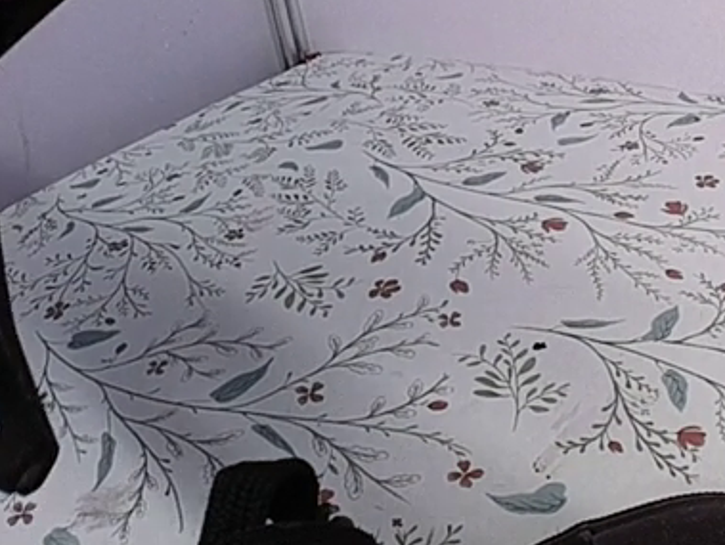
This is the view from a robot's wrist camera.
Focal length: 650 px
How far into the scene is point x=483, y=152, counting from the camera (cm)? 45.3 centimeters
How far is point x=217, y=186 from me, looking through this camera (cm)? 49.0 centimeters
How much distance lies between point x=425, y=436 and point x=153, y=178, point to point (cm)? 37.1 centimeters
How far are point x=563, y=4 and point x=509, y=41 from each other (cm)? 7.4 centimeters
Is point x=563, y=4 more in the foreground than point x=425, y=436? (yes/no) no
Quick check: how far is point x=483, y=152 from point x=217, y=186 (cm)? 20.2 centimeters
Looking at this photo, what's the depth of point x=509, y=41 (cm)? 58.3 centimeters
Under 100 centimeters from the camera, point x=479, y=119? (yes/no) yes
